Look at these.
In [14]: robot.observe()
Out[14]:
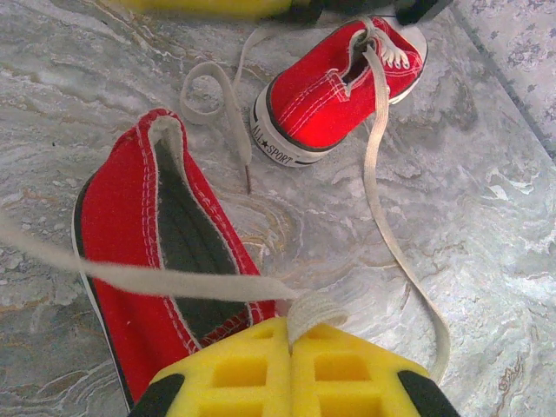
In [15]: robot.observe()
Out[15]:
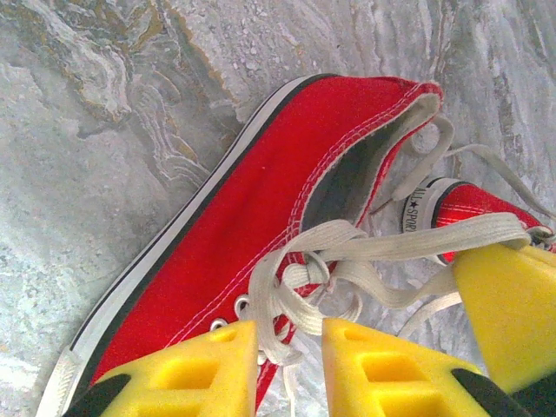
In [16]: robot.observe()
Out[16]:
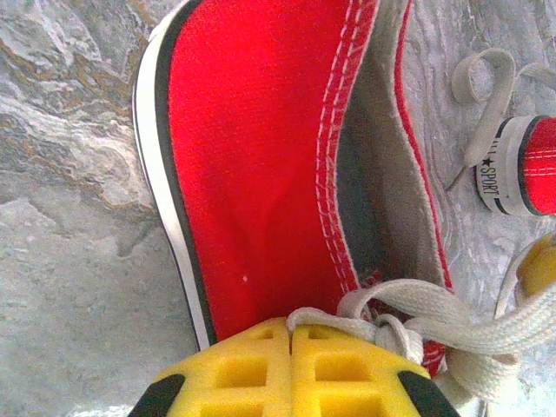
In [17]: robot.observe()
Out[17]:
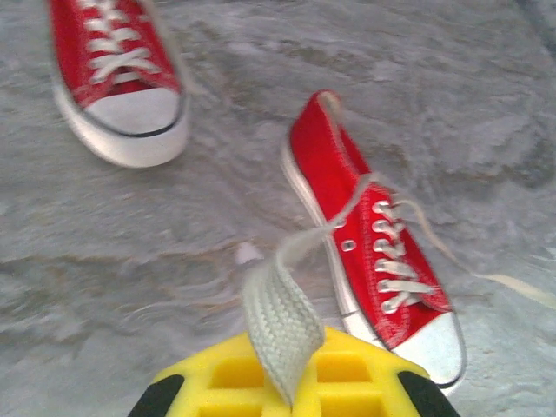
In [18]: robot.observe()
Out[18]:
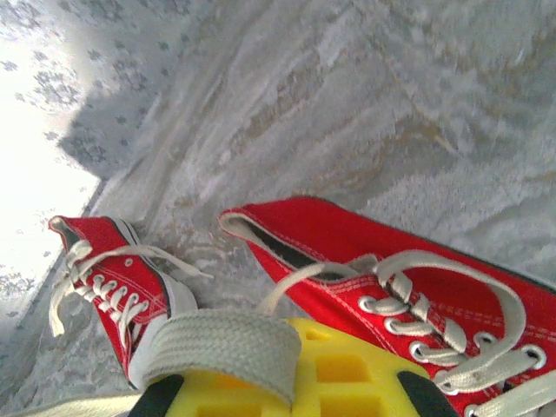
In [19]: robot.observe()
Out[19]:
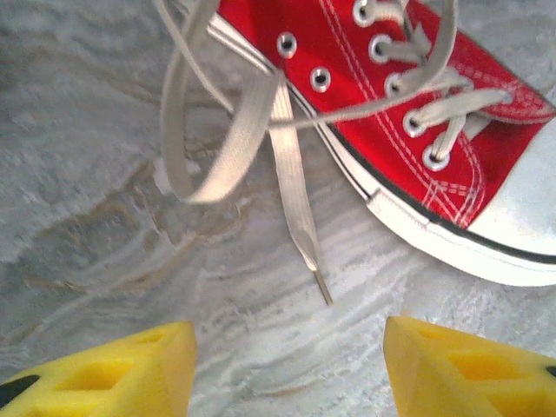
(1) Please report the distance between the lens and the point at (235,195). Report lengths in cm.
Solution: 16.3 centimeters, roughly.
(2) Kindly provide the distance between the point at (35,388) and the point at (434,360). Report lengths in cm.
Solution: About 7.4 centimeters, straight-line.
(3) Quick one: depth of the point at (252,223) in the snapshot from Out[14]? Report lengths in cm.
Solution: 21.6 centimeters.
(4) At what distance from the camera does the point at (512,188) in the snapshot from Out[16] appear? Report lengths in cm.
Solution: Looks like 20.4 centimeters.
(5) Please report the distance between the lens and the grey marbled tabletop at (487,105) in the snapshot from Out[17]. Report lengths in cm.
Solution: Depth: 44.9 centimeters.
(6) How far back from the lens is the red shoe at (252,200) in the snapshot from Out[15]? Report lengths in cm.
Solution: I'd estimate 13.8 centimeters.
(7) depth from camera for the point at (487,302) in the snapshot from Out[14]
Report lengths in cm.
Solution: I'd estimate 31.0 centimeters.
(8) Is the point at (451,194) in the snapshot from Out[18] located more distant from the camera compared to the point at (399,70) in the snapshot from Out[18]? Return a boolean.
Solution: False
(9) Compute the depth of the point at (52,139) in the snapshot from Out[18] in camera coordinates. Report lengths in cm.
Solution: Around 43.3 centimeters.
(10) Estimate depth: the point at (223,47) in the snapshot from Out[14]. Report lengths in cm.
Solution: Estimated at 26.3 centimeters.
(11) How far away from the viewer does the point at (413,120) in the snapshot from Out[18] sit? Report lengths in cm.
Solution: The depth is 22.9 centimeters.
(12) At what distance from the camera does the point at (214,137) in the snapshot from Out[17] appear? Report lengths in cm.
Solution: Around 30.7 centimeters.
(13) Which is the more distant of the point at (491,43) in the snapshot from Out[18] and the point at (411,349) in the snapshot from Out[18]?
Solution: That's the point at (491,43) in the snapshot from Out[18].
